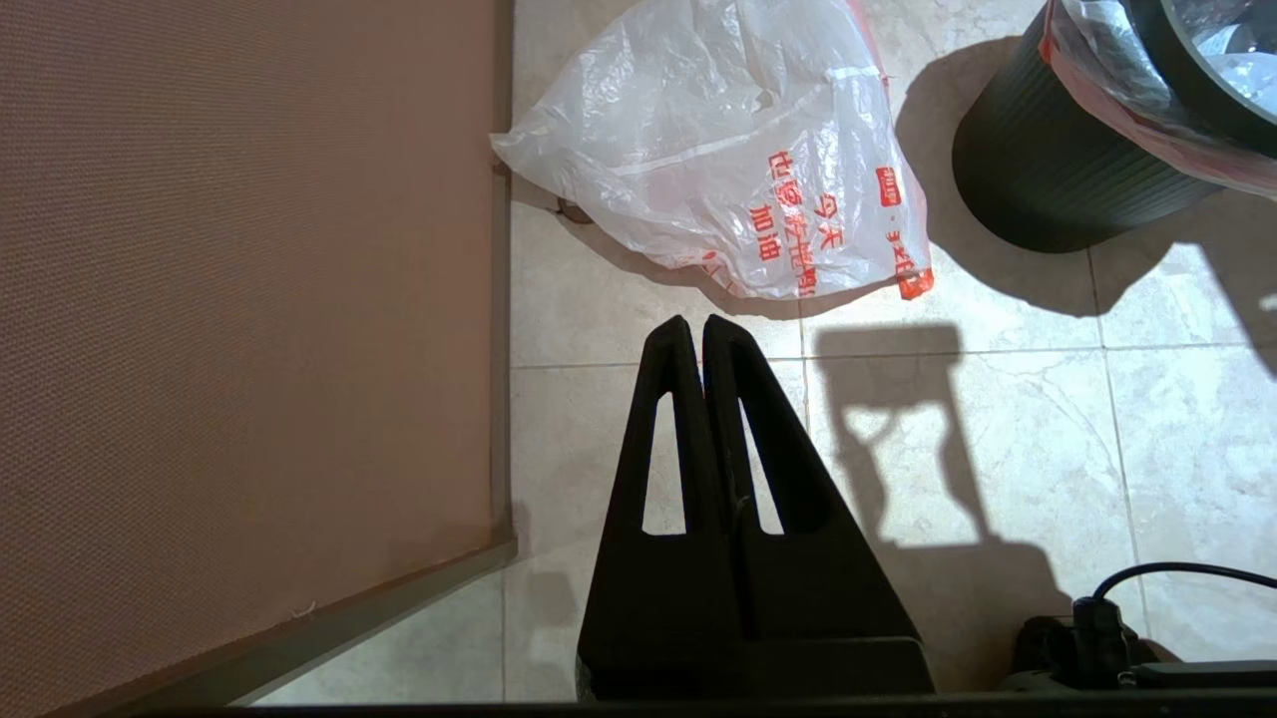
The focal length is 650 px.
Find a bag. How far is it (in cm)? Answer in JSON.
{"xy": [706, 131], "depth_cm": 65.0}
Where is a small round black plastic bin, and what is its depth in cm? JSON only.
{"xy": [1062, 185], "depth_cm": 56.2}
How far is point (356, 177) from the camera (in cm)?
39.4
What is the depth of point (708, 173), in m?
0.61
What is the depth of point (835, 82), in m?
0.58
